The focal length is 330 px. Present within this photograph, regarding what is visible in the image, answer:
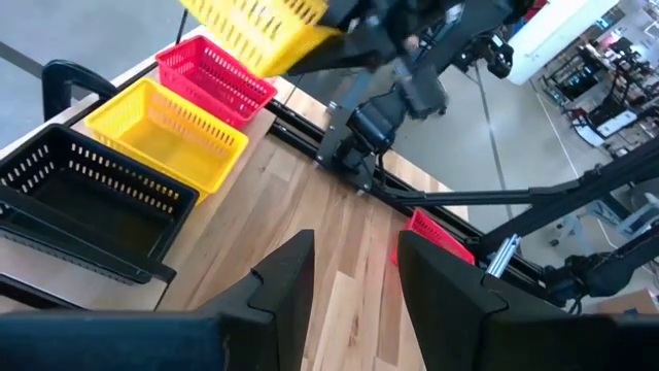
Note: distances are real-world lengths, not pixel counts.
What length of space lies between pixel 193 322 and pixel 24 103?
1.69 metres

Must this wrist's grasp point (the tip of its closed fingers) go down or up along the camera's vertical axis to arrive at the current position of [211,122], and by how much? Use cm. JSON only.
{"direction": "up", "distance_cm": 10.6}

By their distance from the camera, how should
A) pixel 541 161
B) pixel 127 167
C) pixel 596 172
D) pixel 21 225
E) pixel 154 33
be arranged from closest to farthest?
1. pixel 21 225
2. pixel 127 167
3. pixel 596 172
4. pixel 154 33
5. pixel 541 161

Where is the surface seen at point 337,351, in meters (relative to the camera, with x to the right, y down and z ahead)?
(0.007, 0.226, 0.460)

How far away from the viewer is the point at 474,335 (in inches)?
2.47

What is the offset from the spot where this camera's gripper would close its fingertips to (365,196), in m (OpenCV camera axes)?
(0.057, -0.004, 0.569)

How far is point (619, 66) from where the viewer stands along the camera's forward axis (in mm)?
4023

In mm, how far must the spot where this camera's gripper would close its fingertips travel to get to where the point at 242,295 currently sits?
53

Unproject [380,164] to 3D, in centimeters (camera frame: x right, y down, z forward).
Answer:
(10.3, -5.2, 71.0)

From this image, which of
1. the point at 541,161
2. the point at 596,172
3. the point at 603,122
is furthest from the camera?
the point at 603,122

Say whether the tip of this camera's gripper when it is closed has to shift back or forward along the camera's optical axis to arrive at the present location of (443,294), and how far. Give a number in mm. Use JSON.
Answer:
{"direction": "back", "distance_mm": 35}

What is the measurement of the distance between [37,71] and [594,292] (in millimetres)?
2013

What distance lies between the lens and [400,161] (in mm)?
815

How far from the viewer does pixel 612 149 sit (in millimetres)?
4206

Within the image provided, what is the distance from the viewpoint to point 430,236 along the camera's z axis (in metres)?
0.66

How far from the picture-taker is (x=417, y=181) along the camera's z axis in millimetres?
805

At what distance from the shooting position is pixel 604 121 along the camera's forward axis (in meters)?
4.25

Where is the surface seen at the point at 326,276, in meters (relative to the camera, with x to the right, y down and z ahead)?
(-0.008, 0.137, 0.521)

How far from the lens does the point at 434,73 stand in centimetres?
31.8

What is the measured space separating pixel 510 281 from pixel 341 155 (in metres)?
0.50

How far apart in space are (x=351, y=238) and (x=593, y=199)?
42.9cm

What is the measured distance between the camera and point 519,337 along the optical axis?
50mm

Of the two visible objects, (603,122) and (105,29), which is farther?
(603,122)

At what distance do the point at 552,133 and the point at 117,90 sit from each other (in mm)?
5518

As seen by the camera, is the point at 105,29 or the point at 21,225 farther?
the point at 105,29

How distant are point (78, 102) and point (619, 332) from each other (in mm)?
569

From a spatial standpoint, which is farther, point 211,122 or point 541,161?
point 541,161
